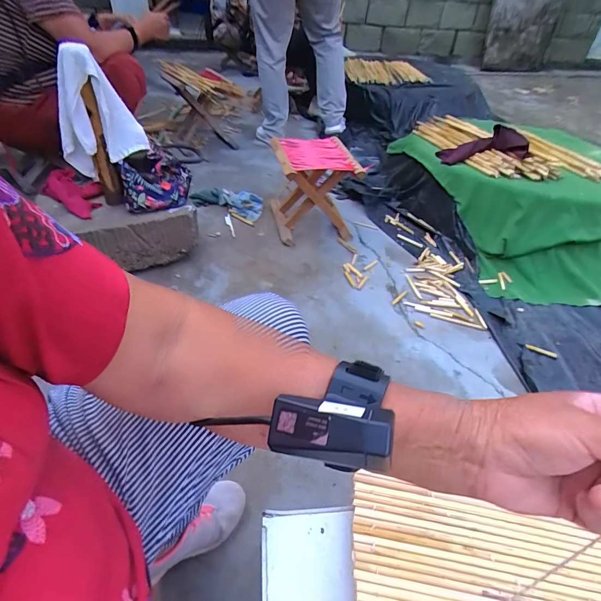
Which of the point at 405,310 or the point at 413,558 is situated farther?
the point at 405,310

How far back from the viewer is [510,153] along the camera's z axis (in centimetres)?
123.6

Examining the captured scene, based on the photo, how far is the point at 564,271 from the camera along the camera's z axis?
1163mm

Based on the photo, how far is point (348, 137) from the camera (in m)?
2.010

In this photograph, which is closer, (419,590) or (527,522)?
(419,590)

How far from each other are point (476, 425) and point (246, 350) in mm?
152

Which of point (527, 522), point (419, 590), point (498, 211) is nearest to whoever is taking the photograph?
point (419, 590)

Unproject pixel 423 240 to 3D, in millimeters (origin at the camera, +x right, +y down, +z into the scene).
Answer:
(424, -206, 1326)

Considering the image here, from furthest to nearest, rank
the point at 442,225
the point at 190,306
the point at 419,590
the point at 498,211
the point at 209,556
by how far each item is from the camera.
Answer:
the point at 442,225 > the point at 498,211 > the point at 209,556 > the point at 419,590 > the point at 190,306

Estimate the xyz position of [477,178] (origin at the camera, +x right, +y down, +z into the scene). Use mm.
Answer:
(567, -390, 1231)

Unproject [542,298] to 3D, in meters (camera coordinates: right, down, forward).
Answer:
(0.732, -0.006, 1.161)

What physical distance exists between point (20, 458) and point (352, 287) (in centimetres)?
97.8

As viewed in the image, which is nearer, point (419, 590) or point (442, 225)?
point (419, 590)

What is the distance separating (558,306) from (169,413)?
1.173m

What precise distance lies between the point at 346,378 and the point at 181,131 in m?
1.889

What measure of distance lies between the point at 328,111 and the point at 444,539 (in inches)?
69.88

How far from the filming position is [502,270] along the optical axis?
3.984 feet

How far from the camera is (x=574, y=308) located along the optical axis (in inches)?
43.30

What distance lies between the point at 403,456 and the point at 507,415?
6.7cm

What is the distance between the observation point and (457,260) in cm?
124.5

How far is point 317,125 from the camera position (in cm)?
208.0

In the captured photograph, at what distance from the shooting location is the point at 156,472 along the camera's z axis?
0.353 meters

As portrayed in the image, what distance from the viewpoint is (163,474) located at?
0.355 meters
